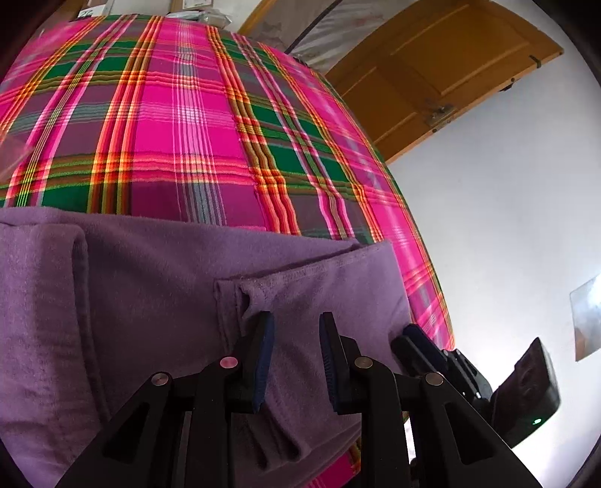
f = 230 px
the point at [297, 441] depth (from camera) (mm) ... 108
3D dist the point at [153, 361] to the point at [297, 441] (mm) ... 92
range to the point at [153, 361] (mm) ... 91
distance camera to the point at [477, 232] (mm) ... 943
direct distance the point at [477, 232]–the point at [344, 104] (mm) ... 975
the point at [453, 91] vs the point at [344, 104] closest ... point at [344, 104]
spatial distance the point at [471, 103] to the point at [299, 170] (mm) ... 1148
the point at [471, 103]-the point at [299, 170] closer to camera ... point at [299, 170]
